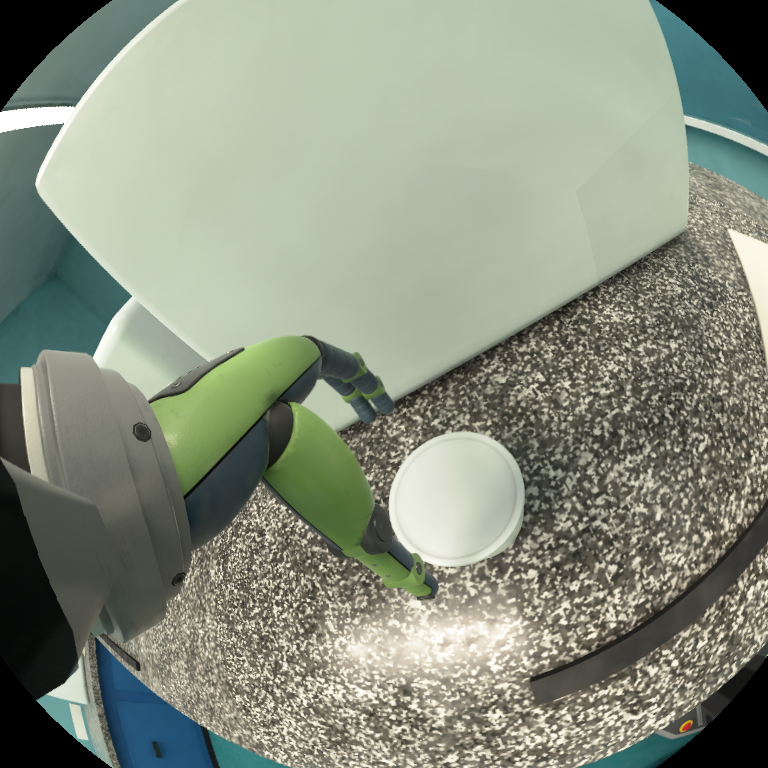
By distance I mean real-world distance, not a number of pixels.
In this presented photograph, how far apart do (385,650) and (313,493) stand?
0.284 metres

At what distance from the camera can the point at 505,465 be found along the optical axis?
18.4 cm

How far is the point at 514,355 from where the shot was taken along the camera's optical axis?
34.3 centimetres

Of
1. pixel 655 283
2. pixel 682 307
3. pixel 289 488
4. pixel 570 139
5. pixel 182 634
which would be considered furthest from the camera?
pixel 182 634

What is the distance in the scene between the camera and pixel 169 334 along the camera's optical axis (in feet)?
1.044

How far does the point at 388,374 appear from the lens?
1.127 feet

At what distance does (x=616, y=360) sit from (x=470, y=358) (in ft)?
0.635

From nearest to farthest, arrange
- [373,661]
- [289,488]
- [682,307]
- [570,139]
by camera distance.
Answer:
[289,488], [570,139], [373,661], [682,307]

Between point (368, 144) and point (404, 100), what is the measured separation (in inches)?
1.96

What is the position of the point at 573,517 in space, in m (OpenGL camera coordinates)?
(0.180, -0.127, -0.207)

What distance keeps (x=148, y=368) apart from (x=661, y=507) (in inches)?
24.13

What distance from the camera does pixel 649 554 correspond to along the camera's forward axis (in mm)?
142

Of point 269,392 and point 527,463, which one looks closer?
point 269,392

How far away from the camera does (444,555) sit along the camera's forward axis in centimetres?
16.8

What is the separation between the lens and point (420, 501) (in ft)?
0.660

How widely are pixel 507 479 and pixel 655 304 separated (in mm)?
352

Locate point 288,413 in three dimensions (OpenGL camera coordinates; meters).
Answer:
(-0.029, -0.009, -0.081)

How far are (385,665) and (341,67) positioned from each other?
0.540 meters

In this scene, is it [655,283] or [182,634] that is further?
[182,634]

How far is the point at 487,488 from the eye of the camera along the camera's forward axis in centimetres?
18.2

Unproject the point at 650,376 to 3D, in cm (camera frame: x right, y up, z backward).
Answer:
(30.8, 0.9, -22.5)

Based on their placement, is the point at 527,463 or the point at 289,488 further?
the point at 527,463

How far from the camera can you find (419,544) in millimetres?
181
